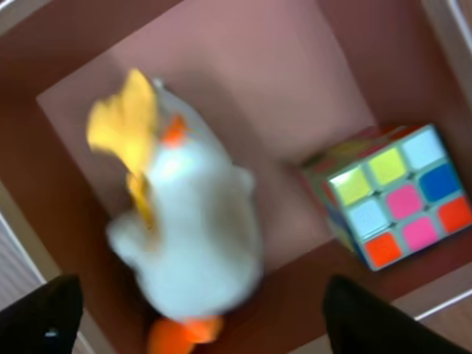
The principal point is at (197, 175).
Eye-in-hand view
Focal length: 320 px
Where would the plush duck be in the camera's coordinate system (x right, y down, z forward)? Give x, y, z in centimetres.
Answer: (-0.6, 3.1, 15.5)
